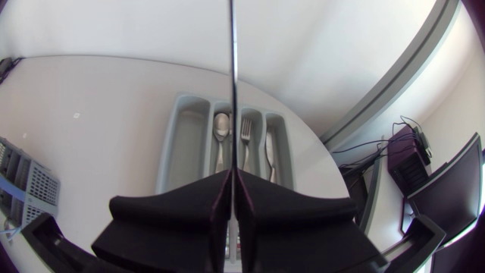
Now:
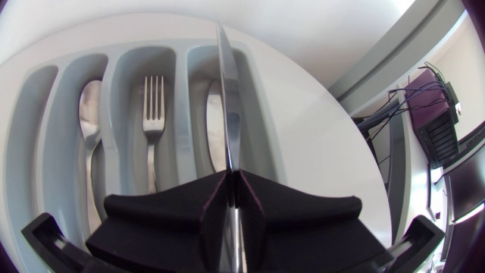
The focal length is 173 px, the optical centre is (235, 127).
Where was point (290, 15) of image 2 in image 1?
[307, 90]
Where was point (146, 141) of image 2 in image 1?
[242, 144]
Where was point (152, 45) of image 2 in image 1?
[253, 108]
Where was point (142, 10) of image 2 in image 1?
[226, 72]
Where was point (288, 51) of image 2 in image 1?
[302, 111]
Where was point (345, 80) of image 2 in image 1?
[329, 133]
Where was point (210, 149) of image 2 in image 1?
[265, 151]
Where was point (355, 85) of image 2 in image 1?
[333, 136]
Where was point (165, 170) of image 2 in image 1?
[250, 154]
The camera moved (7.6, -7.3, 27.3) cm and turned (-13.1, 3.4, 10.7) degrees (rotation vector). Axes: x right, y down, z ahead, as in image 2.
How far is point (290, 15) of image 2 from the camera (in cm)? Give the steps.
Match in image 1: (307, 90)
Lens distortion: too large to triangulate
Estimated depth ≈ 33.5 cm
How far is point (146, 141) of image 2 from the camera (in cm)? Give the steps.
Match in image 1: (242, 144)
Lens distortion: too large to triangulate
Estimated depth ≈ 14.8 cm
